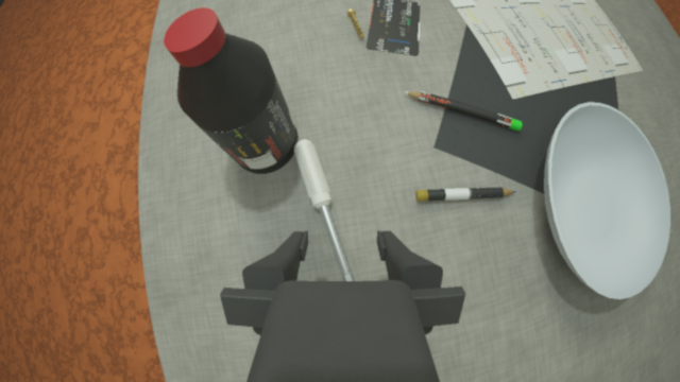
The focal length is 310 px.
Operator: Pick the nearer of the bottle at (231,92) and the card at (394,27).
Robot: the bottle
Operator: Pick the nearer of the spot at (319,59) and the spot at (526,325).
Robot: the spot at (526,325)
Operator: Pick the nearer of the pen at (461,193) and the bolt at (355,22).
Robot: the pen
